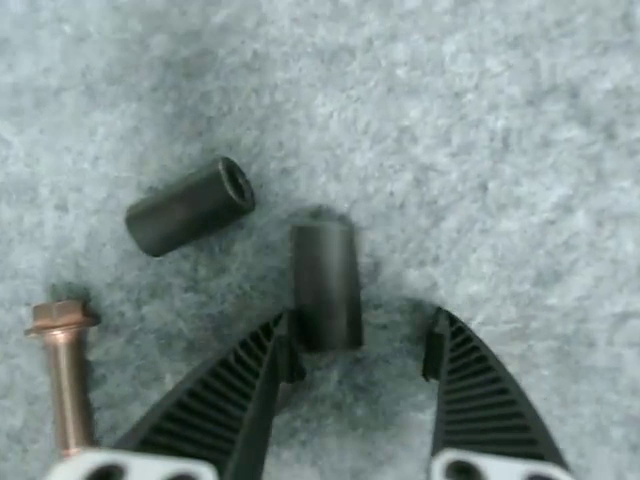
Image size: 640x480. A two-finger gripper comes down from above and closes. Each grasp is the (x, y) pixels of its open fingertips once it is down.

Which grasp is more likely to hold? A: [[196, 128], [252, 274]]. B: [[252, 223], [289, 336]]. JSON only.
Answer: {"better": "A", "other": "finger_hits_object"}

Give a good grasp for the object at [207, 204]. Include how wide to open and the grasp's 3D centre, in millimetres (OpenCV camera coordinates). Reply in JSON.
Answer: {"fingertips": [[174, 153], [224, 274]], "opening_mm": 41, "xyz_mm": [-40, -8, 134]}

